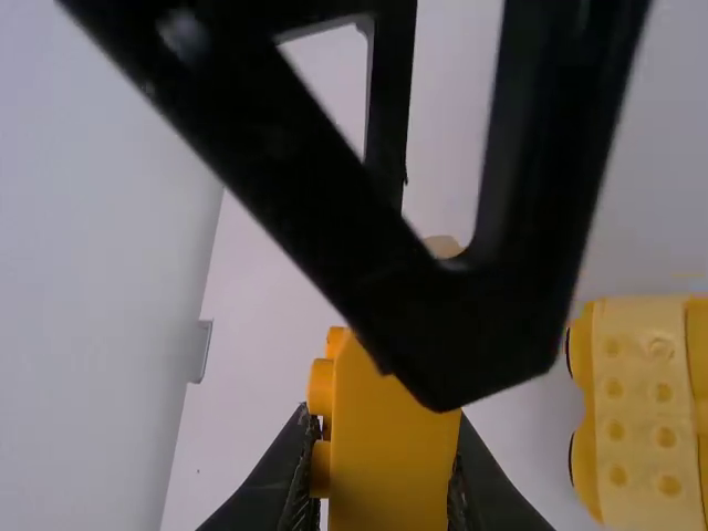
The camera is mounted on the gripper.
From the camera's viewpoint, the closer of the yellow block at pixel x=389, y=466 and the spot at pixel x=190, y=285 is the yellow block at pixel x=389, y=466.
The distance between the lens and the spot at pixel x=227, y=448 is 38.7 centimetres.
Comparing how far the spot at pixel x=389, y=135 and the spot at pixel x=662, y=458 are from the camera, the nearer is the spot at pixel x=389, y=135.
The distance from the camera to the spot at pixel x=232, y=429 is 38.9 centimetres.
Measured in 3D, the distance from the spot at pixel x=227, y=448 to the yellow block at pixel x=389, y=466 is 36.9 centimetres.
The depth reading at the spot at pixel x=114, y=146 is 45.1 centimetres.
